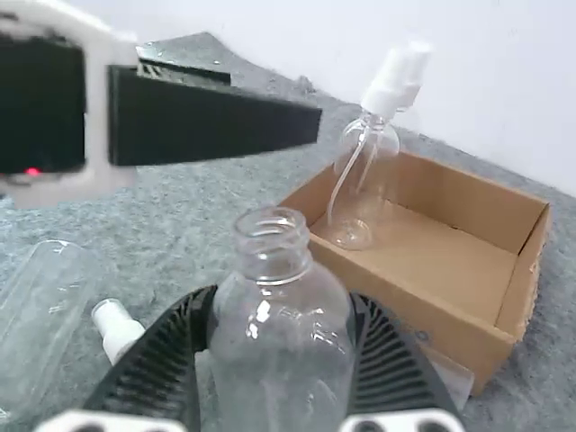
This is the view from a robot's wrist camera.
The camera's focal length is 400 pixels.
I'd like the distance from the camera to the spot at (55, 130). A rough figure will do.
Answer:
0.09 m
From the camera, how far is the spot at (280, 80)? A rough figure will do.
Answer:
0.59 m
Determine whether the uncapped bottle near (280, 333) is positioned at a distance of less than 0.2 m from the camera. (yes/no)
Answer:
Yes
The spot at (457, 354) — depth? A rough figure will do.
Answer:
0.22 m
